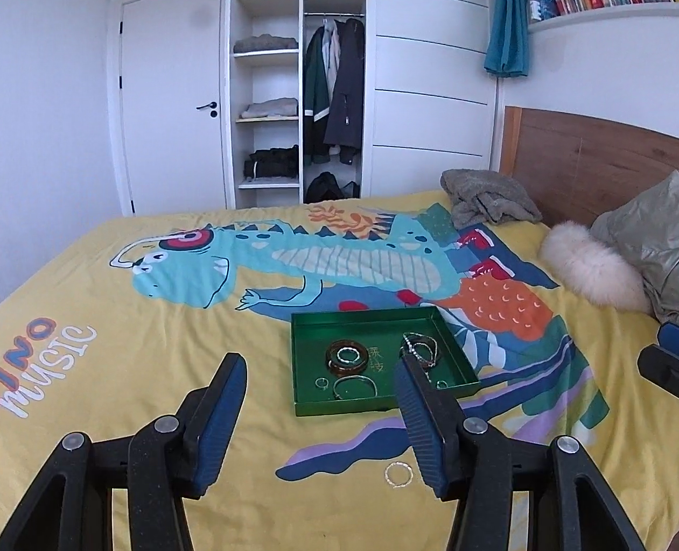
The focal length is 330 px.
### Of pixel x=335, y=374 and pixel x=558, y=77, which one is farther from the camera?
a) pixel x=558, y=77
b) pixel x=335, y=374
a

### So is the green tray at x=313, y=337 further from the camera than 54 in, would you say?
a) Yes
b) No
b

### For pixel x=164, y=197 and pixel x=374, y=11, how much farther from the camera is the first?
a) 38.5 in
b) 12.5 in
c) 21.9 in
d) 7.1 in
a

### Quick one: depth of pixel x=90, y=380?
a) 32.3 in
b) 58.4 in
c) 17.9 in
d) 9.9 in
c

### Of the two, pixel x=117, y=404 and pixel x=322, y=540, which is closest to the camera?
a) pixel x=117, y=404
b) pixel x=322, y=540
b

